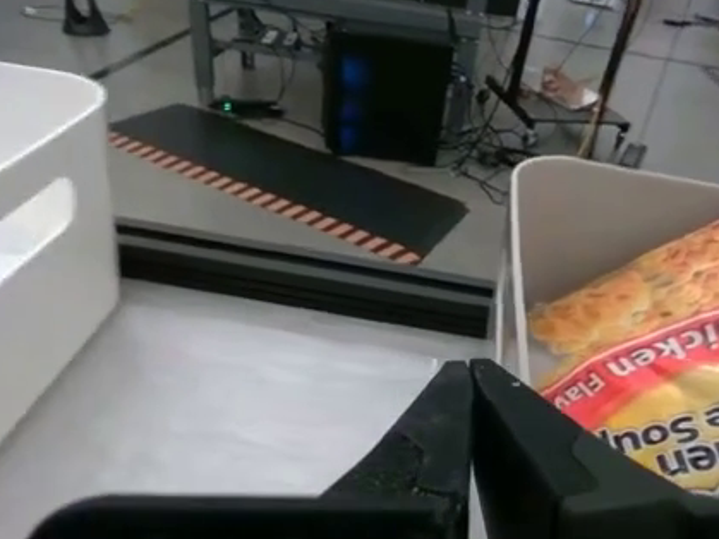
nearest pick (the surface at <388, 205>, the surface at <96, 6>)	The surface at <388, 205>.
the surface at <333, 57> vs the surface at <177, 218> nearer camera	The surface at <177, 218>.
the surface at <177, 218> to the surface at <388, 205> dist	70cm.
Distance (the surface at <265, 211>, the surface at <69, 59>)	168cm.
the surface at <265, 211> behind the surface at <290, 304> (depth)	164cm.
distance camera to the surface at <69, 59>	285cm.
